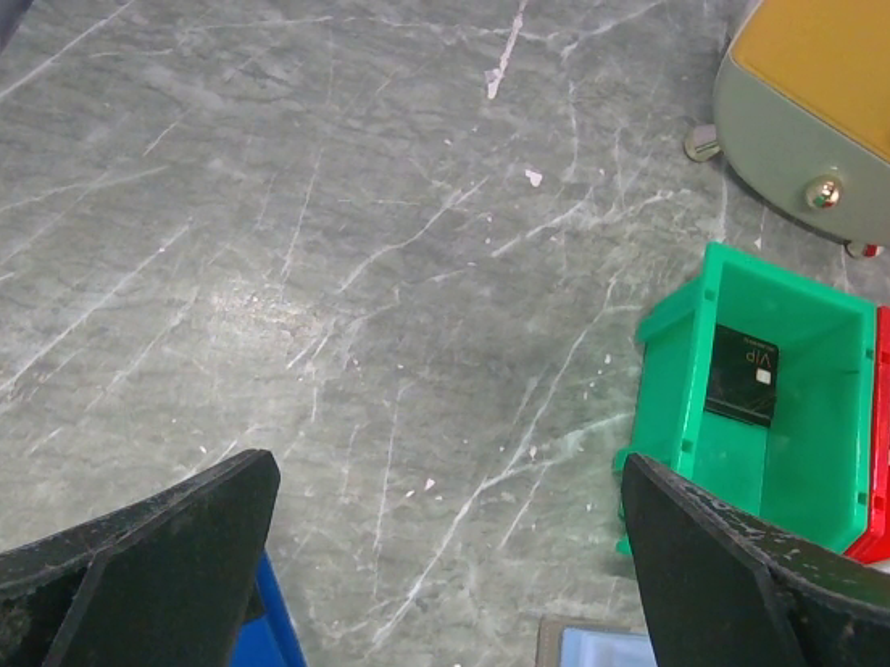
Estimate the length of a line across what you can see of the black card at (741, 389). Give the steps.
Real span ~ 6.0 cm
Edge pixels: (738, 419), (749, 336)
Span in the image = sqrt((749 - 738)**2 + (419 - 336)**2) = 84 px
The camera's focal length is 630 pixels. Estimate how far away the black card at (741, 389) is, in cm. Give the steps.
Distance = focal length * real span / span in the image = 630 * 6.0 / 84 = 45.0 cm
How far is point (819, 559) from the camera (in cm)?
9.0
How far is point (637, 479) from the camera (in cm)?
14.2
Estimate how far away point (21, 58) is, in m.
0.37
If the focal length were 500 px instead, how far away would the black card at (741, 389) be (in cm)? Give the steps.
Distance = focal length * real span / span in the image = 500 * 6.0 / 84 = 35.7 cm
